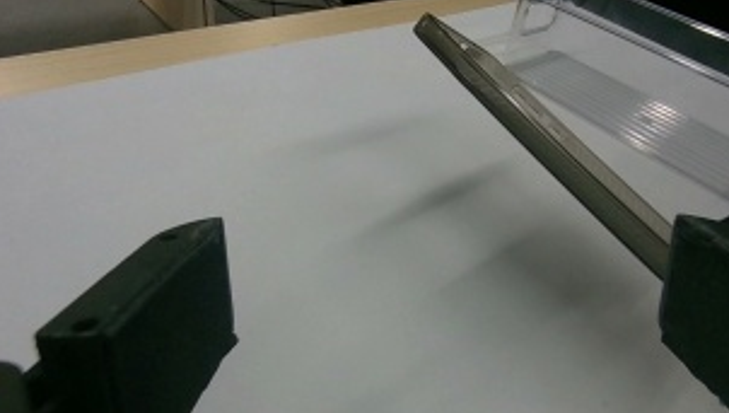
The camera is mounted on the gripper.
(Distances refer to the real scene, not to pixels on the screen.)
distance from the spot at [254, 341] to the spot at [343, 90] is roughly 23 centimeters
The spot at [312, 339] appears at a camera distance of 23 centimeters.
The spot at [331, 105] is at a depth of 38 centimeters.
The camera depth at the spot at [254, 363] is 22 centimeters.
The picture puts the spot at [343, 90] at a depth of 40 centimeters.
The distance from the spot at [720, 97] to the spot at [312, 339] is 32 centimeters.
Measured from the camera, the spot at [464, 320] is 25 centimeters away.
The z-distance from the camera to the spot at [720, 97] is 34 centimeters.
